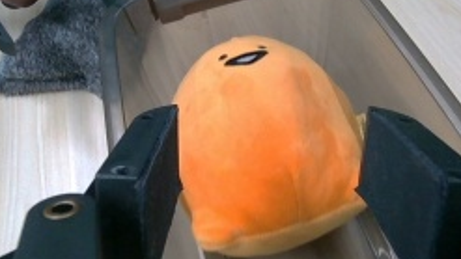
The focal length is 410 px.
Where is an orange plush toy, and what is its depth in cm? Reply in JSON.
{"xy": [271, 138], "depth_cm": 21.7}
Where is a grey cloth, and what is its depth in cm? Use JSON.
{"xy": [55, 64], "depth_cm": 37.6}
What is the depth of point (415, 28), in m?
0.39
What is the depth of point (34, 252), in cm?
5.6
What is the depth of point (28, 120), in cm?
38.2
